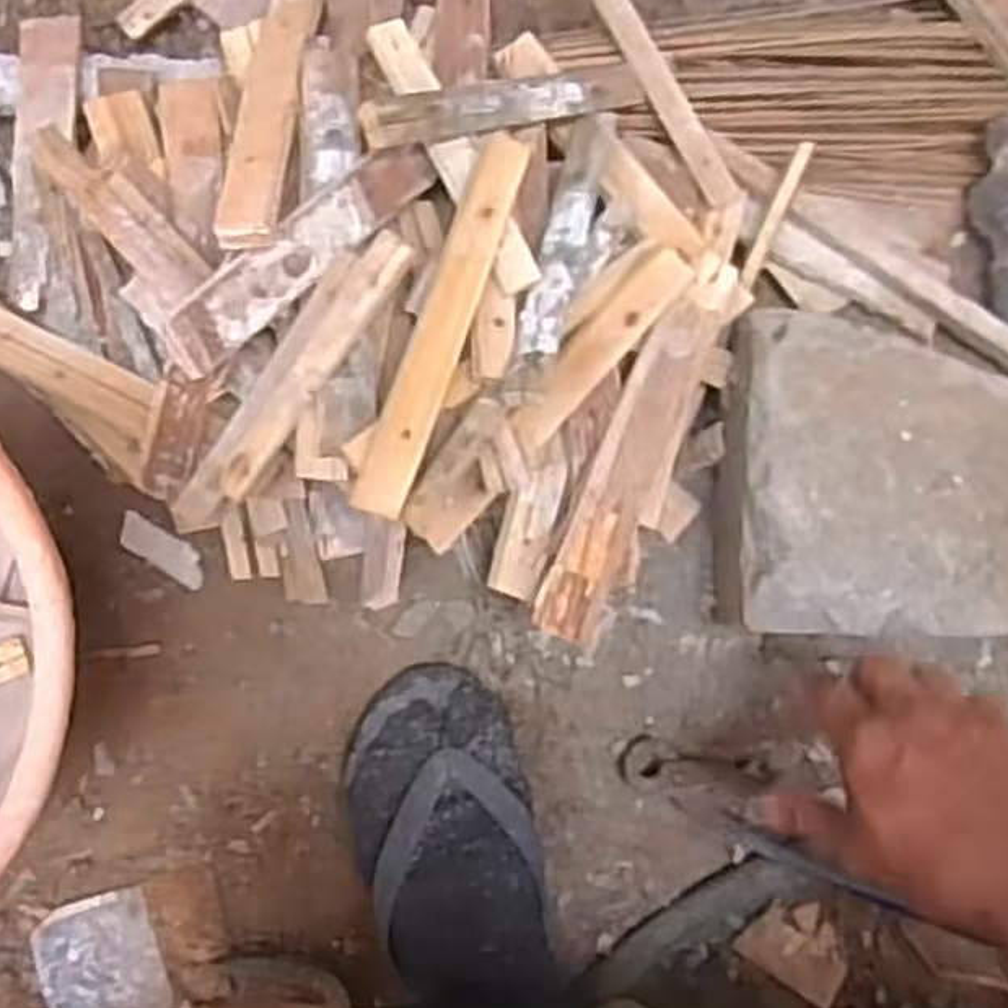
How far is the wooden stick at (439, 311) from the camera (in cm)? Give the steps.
Edges: (516, 135), (370, 515)
Physical size ≈ 19.5 cm
Size in pixels = √((516 - 370)² + (515 - 135)²) = 407 px
Focal length ≈ 1160 px
Depth = focal length × physical size / size in pixels = 1160 × 19.5 / 407 = 55.6 cm
